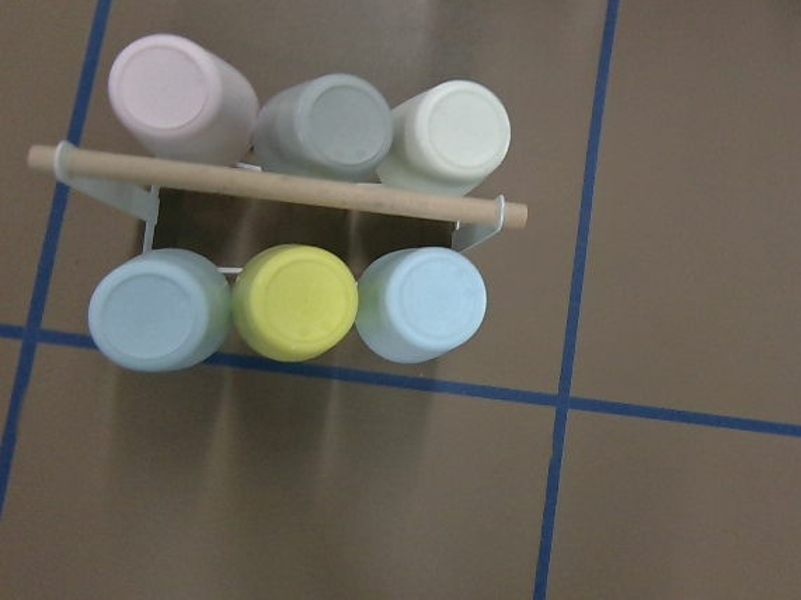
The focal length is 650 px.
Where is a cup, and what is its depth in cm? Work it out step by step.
Position in the image: (183, 101)
Edge pixels: (109, 82), (255, 116)
Size in the image = √((255 - 109)² + (116 - 82)²) = 150 px
Actual size ≈ 8.3 cm
Distance = focal length · actual size / size in the image = 650 · 8.3 / 150 = 36.0 cm
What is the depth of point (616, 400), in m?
0.528
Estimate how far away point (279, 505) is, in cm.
47.9
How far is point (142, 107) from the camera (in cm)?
33.7
